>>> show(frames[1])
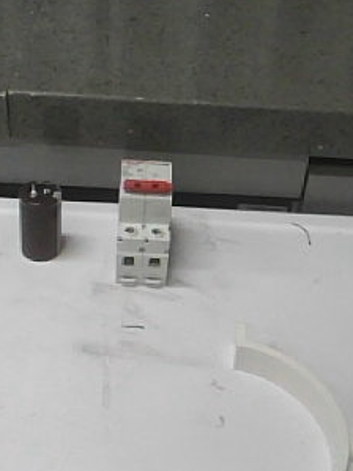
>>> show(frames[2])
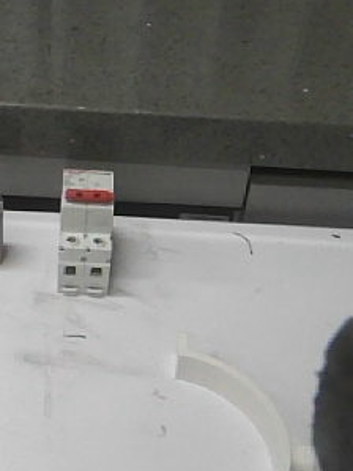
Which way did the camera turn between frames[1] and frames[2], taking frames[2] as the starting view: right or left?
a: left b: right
a

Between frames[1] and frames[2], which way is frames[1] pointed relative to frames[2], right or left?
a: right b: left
b

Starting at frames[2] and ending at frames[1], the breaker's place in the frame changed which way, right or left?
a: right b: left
a

